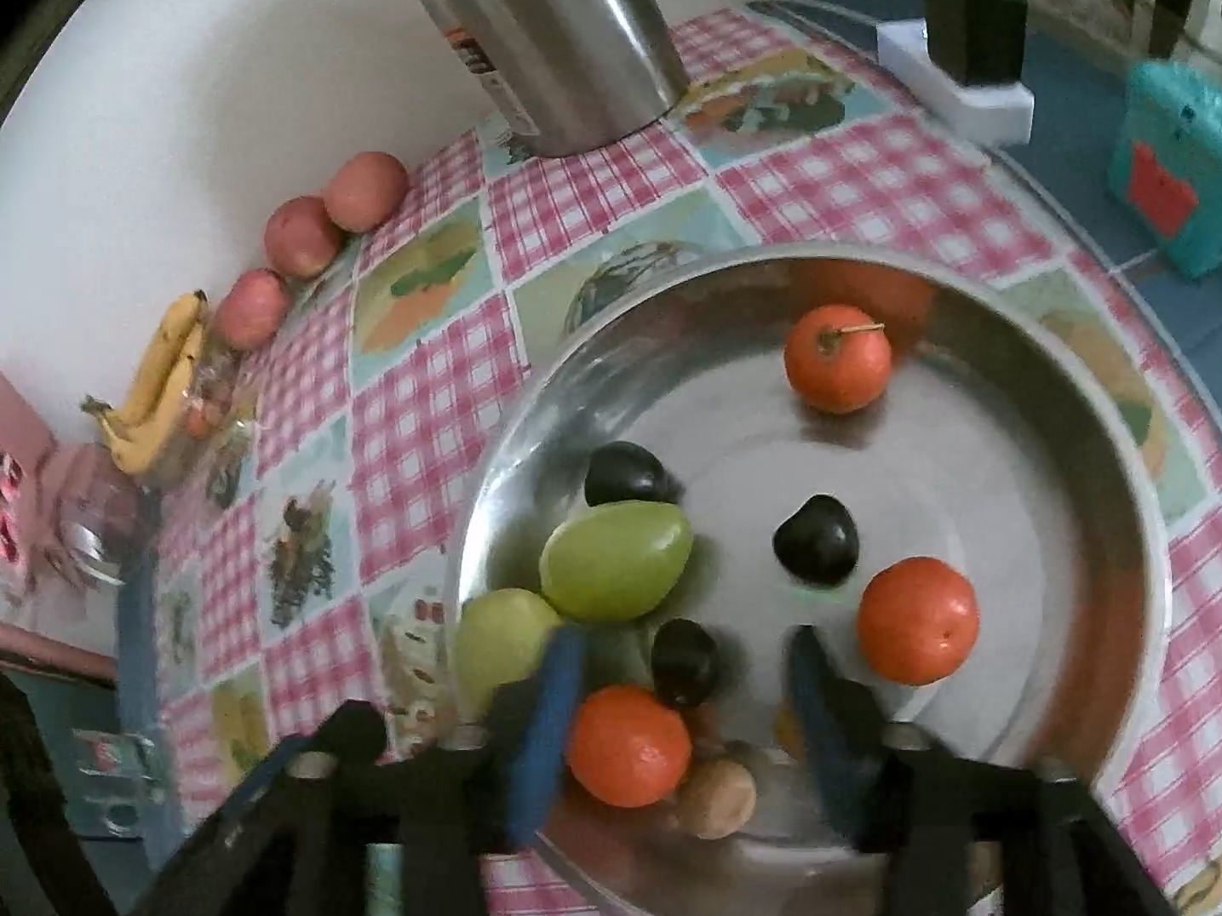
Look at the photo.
Suppose the steel bowl near (1108, 466) moved straight down the image without any sideways drift. Would it end up in the right half of the frame?
Answer: yes
If a pan meant to centre the steel bowl near (1108, 466) went the right way but far too far, which edge of the view would the steel bowl near (1108, 466) drift toward, right or left?
Answer: left
